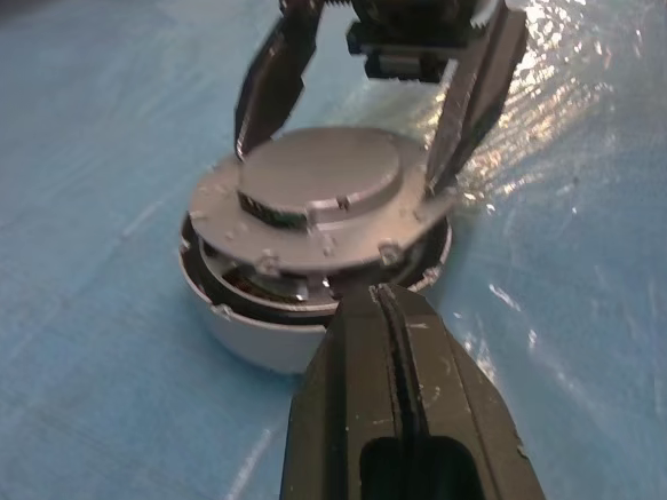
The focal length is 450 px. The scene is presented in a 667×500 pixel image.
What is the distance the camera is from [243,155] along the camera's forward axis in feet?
0.56

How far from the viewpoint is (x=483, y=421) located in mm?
62

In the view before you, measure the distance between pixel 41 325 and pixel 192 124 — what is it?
154mm

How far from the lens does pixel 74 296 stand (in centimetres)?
18.3

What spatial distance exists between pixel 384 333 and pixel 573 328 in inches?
4.66

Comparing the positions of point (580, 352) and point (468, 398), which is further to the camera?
point (580, 352)

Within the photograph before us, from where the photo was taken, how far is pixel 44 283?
0.623ft

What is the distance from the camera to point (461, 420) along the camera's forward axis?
6.1cm

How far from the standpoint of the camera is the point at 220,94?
0.30m

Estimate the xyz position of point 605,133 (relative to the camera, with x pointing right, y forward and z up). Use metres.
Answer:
(0.154, 0.256, 0.066)

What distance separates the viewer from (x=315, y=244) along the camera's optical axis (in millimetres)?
134

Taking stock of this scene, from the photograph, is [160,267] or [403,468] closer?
[403,468]

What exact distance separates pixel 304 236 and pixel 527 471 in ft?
0.30

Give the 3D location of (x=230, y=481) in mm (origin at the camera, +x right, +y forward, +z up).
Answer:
(-30, 130, -68)

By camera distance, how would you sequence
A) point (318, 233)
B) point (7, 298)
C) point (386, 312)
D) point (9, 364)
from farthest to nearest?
point (7, 298)
point (9, 364)
point (318, 233)
point (386, 312)

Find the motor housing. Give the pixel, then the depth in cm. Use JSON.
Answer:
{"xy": [244, 330], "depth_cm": 13.2}

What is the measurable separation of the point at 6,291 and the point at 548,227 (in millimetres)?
238

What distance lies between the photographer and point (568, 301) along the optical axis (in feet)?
0.57
